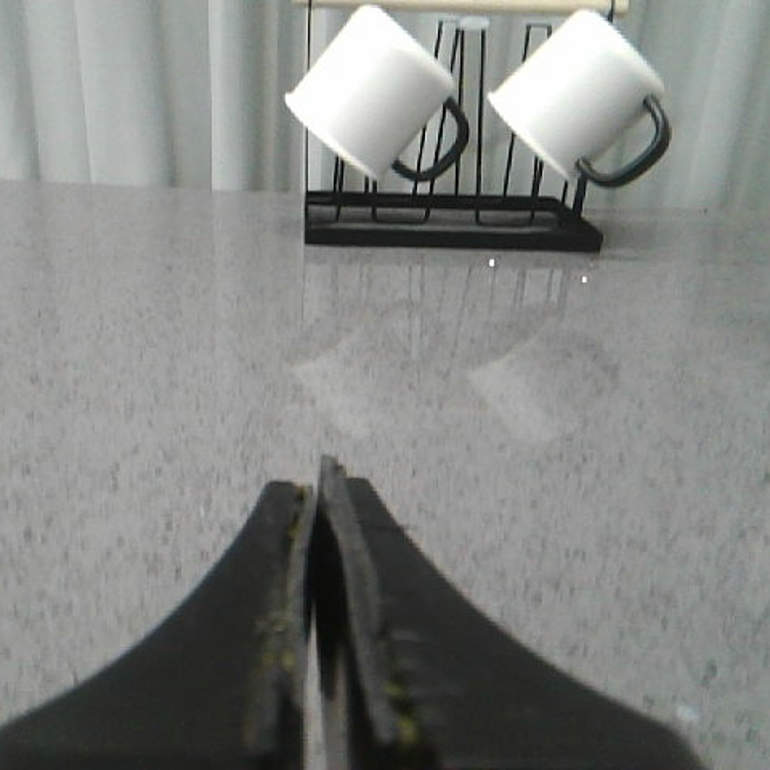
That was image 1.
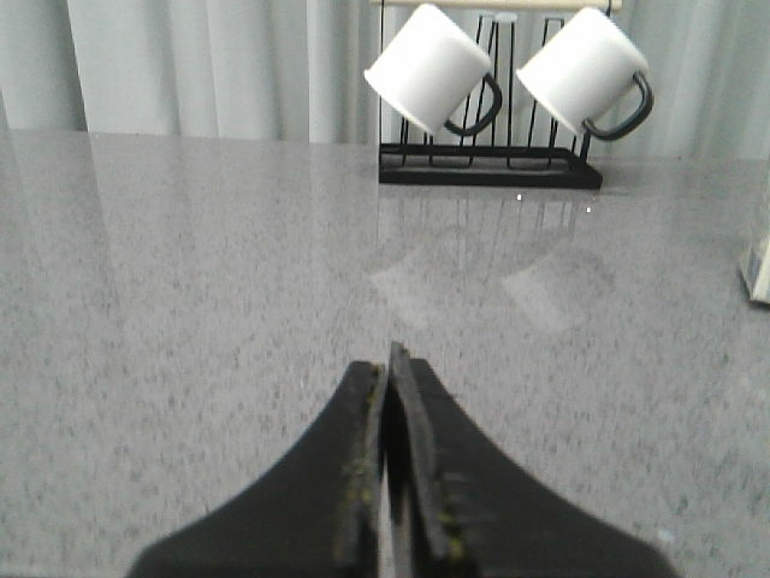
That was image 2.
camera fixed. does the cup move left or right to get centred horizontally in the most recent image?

left

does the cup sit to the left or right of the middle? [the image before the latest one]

right

